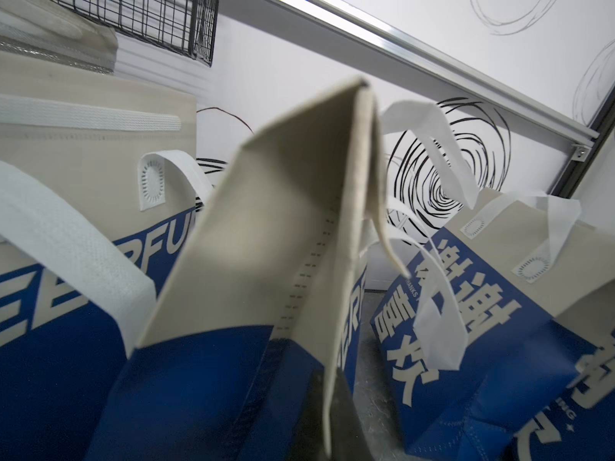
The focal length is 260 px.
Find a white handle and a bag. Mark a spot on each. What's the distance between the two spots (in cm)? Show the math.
White handle: at (27, 219), depth ≈ 9.0 cm
Bag: at (537, 293), depth ≈ 23.4 cm
Gap in the image plane ≈ 30.2 cm
Depth gap = 23.4 - 9.0 = 14.4 cm
Total distance = sqrt(gap in the image plane^2 + depth gap^2) = sqrt(30.2^2 + 14.4^2) = 33.5 cm
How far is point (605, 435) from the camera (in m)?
0.232
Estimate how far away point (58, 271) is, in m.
0.090
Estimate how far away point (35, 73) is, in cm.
10.6
